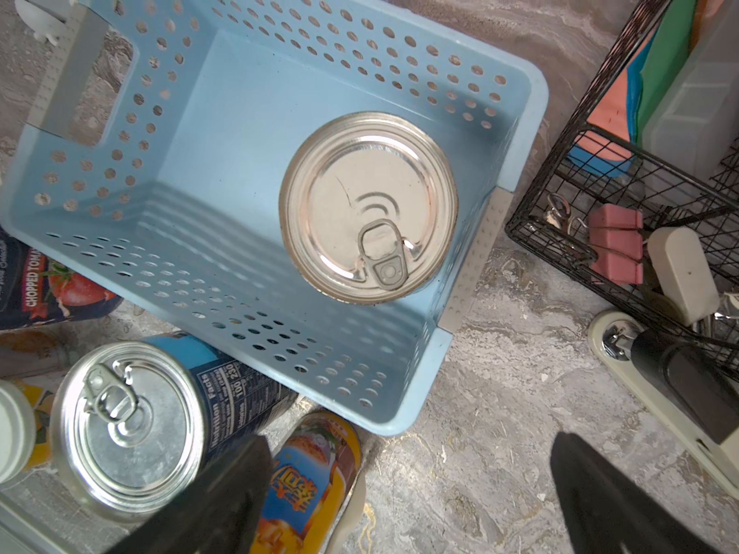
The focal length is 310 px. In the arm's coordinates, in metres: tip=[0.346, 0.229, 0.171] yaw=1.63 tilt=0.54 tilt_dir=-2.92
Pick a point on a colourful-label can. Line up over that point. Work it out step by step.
Colourful-label can: pixel (318, 456)
Going straight down, the gripper lands at: (430, 381)
Error right in the image ≈ -0.075 m
Error up in the image ≈ -0.056 m
Image right, in the arm's axes = (cos(yaw), sin(yaw)) = (cos(1.63), sin(1.63)) = (-0.059, 0.998)
Image up, in the arm's axes = (-sin(yaw), cos(yaw)) = (-0.998, -0.059)
Move = error right × image right + error up × image up = -0.075 × (-0.059, 0.998) + (-0.056) × (-0.998, -0.059) = (0.060, -0.072) m
Target = tip + move = (0.346, 0.229) + (0.060, -0.072) = (0.406, 0.157) m
Length of the move = √(0.060² + (-0.072)²) = 0.094 m
Lined up to begin with (within 0.02 m)? 0.094 ≥ 0.02, so no
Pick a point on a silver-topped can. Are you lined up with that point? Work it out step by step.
Silver-topped can: pixel (368, 191)
Going straight down, the gripper lands at: (430, 381)
Error right in the image ≈ -0.030 m
Error up in the image ≈ 0.092 m
Image right, in the arm's axes = (cos(yaw), sin(yaw)) = (cos(1.63), sin(1.63)) = (-0.059, 0.998)
Image up, in the arm's axes = (-sin(yaw), cos(yaw)) = (-0.998, -0.059)
Move = error right × image right + error up × image up = -0.030 × (-0.059, 0.998) + 0.092 × (-0.998, -0.059) = (-0.090, -0.035) m
Target = tip + move = (0.346, 0.229) + (-0.090, -0.035) = (0.256, 0.194) m
Length of the move = √((-0.090)² + (-0.035)²) = 0.097 m
Lined up (within 0.02 m)? 0.097 ≥ 0.02, so no
